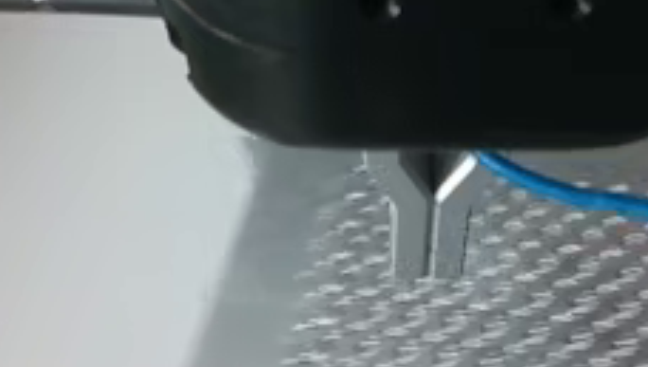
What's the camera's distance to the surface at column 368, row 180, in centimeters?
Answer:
about 49cm
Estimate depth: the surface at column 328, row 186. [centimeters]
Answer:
about 49cm
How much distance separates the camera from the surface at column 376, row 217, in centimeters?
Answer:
about 47cm
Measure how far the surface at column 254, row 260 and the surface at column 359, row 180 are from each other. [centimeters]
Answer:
about 7cm
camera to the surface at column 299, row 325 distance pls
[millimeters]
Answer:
about 444mm
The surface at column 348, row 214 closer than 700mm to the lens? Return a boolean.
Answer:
true
